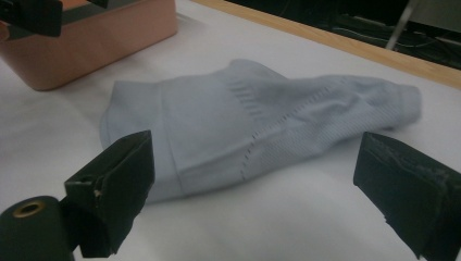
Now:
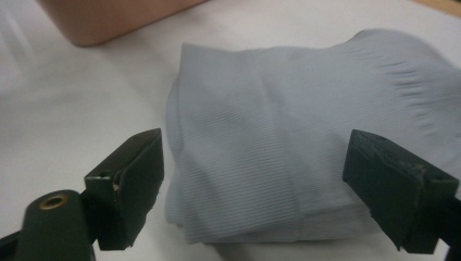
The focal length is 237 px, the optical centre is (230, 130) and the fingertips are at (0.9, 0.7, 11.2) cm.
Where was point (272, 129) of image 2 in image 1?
[164, 136]
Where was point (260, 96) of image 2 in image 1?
[158, 113]
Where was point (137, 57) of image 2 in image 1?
[87, 94]
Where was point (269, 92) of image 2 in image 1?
[164, 110]
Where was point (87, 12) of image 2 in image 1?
[46, 65]
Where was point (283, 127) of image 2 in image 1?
[171, 133]
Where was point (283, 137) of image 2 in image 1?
[170, 137]
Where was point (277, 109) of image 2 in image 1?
[168, 120]
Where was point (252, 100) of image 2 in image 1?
[153, 117]
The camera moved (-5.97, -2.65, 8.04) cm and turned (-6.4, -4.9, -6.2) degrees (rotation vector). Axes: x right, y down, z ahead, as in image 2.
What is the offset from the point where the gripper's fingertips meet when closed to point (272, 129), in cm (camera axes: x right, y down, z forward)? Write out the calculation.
Same point in image 1: (164, 136)
Lens distortion: small
Corrected for the turn = (164, 136) rotated by (6.4, 4.9, 6.2) degrees = (186, 104)
Shift in x = 186 - 272 = -86 px
Pixels from centre = 186 - 230 = -44 px
Depth = (focal length * move right - pixels from centre * move ahead) / shift = (237 * (-5.97) - (-44) * 8.04) / (-86) = (-1414.89 - (-353.76)) / (-86) = -1061.13 / (-86) = 12.3 cm
Right of the camera = (x - centre x) * depth / focal length = (272 - 230) * 12.3 / 237 = 2.2 cm
Down from the camera = (y - centre y) * depth / focal length = (129 - 130) * 12.3 / 237 = -0.1 cm
Offset = (right, down, depth) - fingertips = (2.2, -0.1, 12.3) - (0.9, 0.7, 11.2) = (1.3, -0.8, 1.1) cm
Is that point where the fingertips would close? maybe
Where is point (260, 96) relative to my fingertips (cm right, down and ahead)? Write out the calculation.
Same point in image 1: (158, 113)
Lens distortion: small
Corrected for the turn = (158, 113) rotated by (6.4, 4.9, 6.2) degrees = (182, 80)
Shift in x = 182 - 260 = -78 px
Pixels from centre = 182 - 230 = -48 px
Depth = (focal length * move right - pixels from centre * move ahead) / shift = (237 * (-5.97) - (-48) * 8.04) / (-78) = (-1414.89 - (-385.92)) / (-78) = -1028.97 / (-78) = 13.2 cm
Right of the camera = (x - centre x) * depth / focal length = (260 - 230) * 13.2 / 237 = 1.7 cm
Down from the camera = (y - centre y) * depth / focal length = (96 - 130) * 13.2 / 237 = -1.9 cm
Offset = (right, down, depth) - fingertips = (1.7, -1.9, 13.2) - (0.9, 0.7, 11.2) = (0.8, -2.6, 2.0) cm
Is that point where the fingertips would close? no
